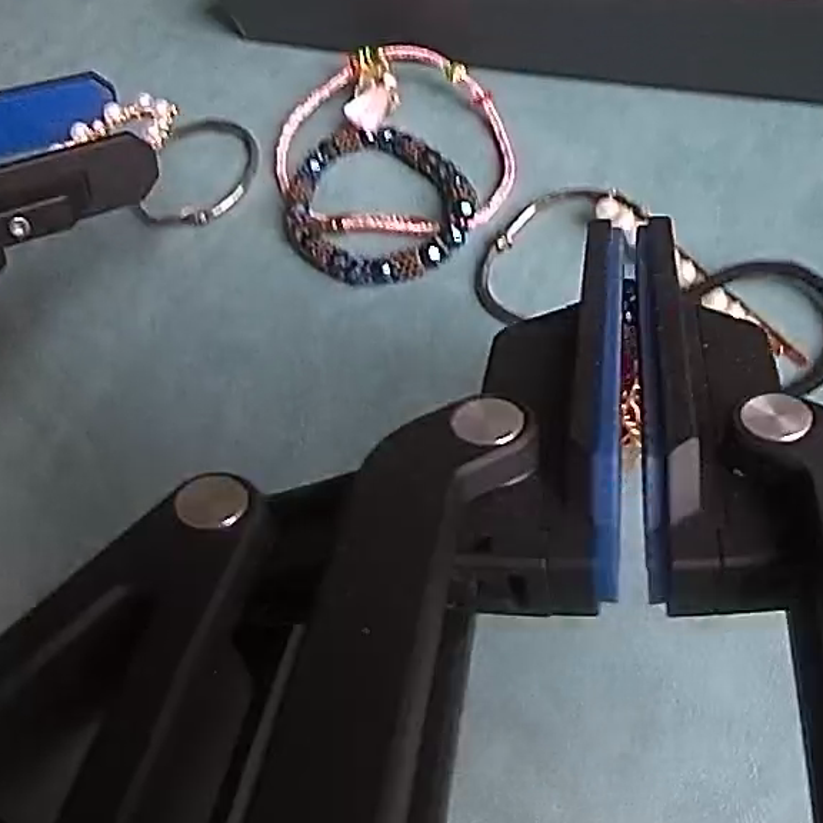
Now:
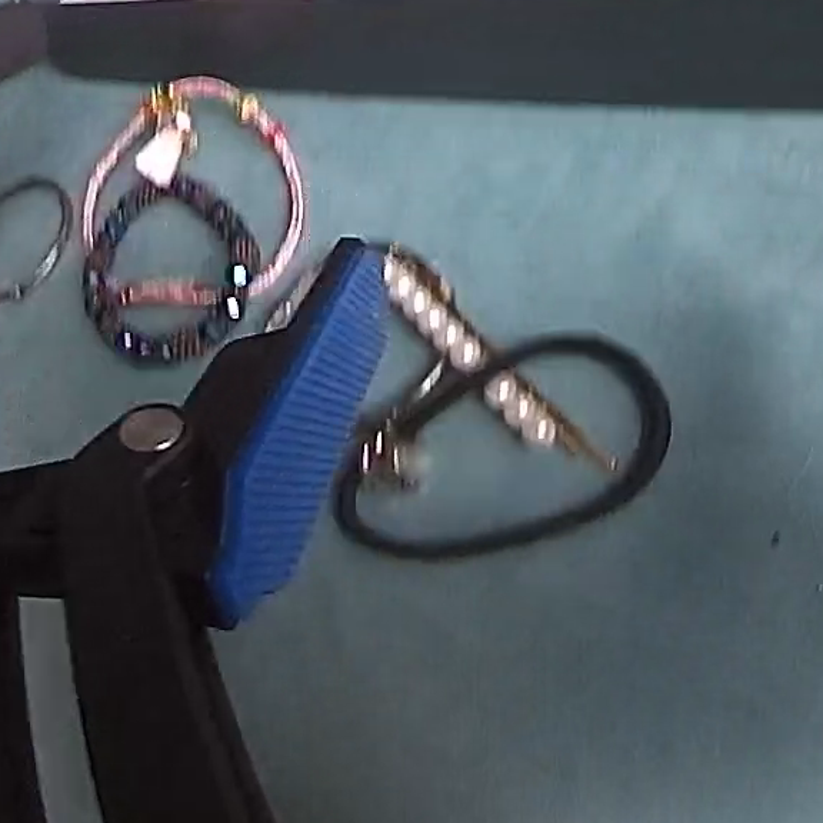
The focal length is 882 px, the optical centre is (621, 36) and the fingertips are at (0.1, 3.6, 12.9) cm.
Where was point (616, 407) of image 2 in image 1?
[807, 319]
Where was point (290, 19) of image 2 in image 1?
out of view
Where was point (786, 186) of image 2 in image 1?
out of view
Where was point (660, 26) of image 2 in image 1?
out of view
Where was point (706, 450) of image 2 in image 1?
out of view
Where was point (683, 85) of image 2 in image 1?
out of view
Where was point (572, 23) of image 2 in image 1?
[760, 27]
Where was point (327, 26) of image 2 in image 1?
[531, 10]
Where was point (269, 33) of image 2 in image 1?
[473, 10]
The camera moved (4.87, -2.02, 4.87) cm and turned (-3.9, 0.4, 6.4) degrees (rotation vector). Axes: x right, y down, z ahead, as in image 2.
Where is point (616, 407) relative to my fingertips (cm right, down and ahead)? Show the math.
In image 1: (807, 319)
Lens distortion: large, but it has little effect on this depth
Without the rotation = (807, 319) rotated by (3.9, -0.4, -6.4) degrees = (824, 232)
Shift in x = 824 - 616 = 208 px
Pixels from centre = 824 - 621 = 203 px
Depth = (focal length * move right - pixels from centre * move ahead) / shift = (882 * 4.87 - 203 * 4.87) / 208 = (4295.34 - 988.61) / 208 = 3306.73 / 208 = 15.9 cm
Right of the camera ~ -0.1 cm
Down from the camera ~ 7.1 cm
Offset = (right, down, depth) - fingertips = (-0.1, 7.1, 15.9) - (0.1, 3.6, 12.9) = (-0.2, 3.5, 3.0) cm
Between the fingers? no
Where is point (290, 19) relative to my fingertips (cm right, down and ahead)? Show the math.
In image 1: out of view, so can't triangulate
Depth ~ 20.7 cm
Right of the camera ~ -8.2 cm
Down from the camera ~ -0.4 cm
Offset = (right, down, depth) - fingertips = (-8.2, -0.4, 20.7) - (0.1, 3.6, 12.9) = (-8.3, -4.0, 7.8) cm
Between the fingers? no
